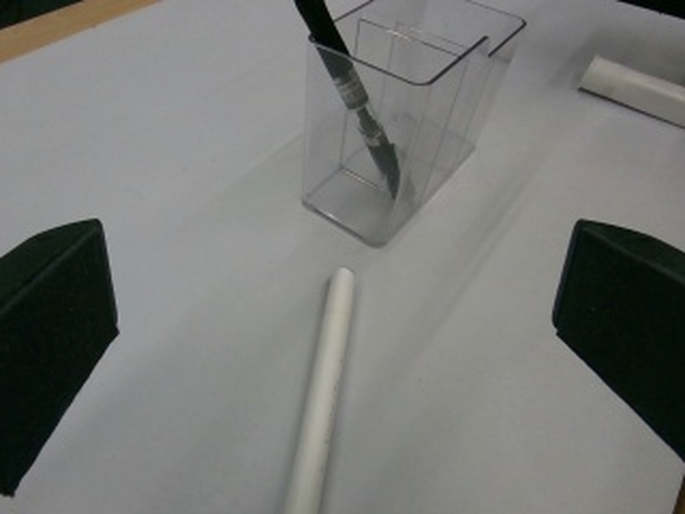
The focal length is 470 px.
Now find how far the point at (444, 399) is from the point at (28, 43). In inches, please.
~18.3 inches

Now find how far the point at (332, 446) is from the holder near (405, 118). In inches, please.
~5.6 inches

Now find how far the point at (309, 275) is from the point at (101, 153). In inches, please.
~6.7 inches

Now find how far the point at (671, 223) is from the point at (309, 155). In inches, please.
~9.0 inches

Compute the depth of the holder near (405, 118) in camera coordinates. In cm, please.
~20.4 centimeters

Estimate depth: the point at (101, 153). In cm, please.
~29.7 centimeters

